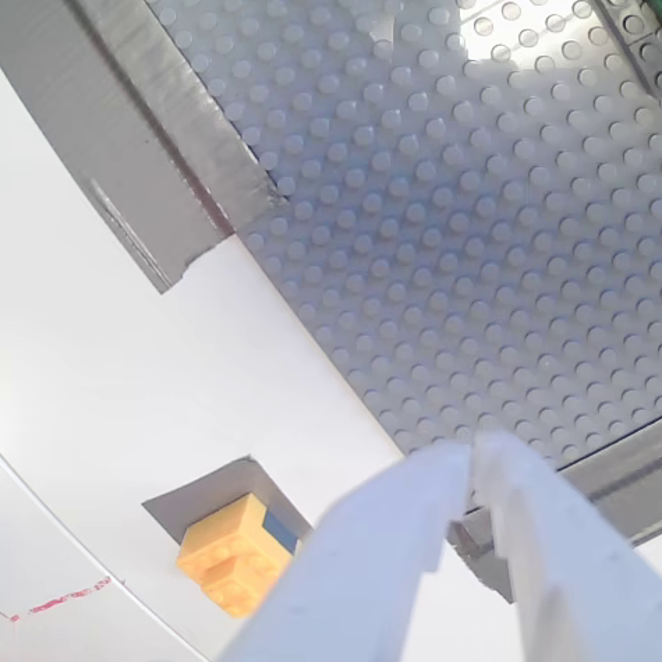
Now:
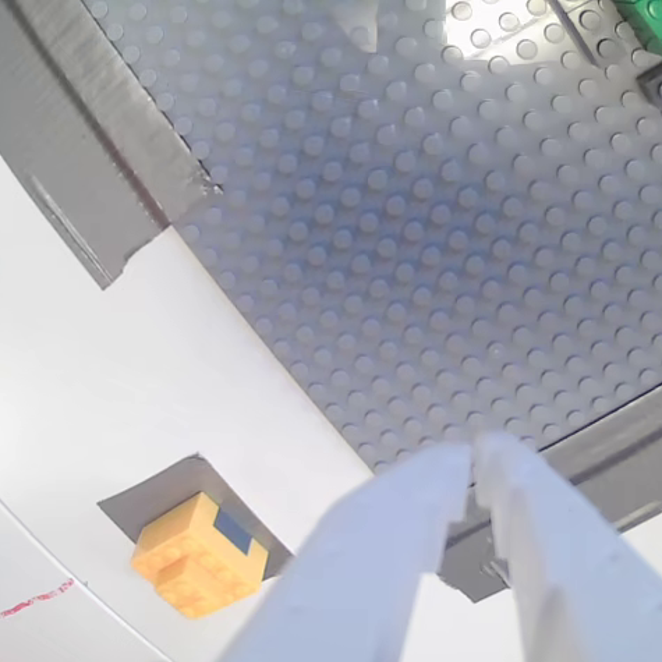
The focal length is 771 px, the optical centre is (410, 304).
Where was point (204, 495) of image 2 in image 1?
[253, 496]
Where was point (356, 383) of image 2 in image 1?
[410, 391]
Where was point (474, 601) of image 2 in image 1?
[510, 602]
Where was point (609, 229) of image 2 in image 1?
[657, 250]
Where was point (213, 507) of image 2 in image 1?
[262, 509]
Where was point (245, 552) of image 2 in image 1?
[292, 552]
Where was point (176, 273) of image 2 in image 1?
[237, 280]
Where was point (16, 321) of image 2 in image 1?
[67, 322]
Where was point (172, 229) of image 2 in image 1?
[236, 237]
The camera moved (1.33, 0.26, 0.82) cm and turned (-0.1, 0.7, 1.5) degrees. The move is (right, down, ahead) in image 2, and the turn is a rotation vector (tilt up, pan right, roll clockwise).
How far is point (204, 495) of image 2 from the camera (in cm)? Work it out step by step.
In image 1: (253, 496)
Lens distortion: too large to triangulate
Depth by eye ≈ 23.2 cm
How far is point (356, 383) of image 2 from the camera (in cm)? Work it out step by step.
In image 1: (410, 391)
Lens distortion: small
With the camera's turn undone = (410, 391) rotated by (0.1, -0.7, -1.5) degrees = (403, 390)
Shift in x = 403 − 356 = 47 px
Pixels from centre = 403 − 410 = -7 px
Depth = (focal length × move right − pixels from centre × move ahead) ÷ shift = (771 × 1.33 − (-7) × 0.82) ÷ 47 = (1025.43 − (-5.74)) ÷ 47 = 1031.17 ÷ 47 = 21.9 cm
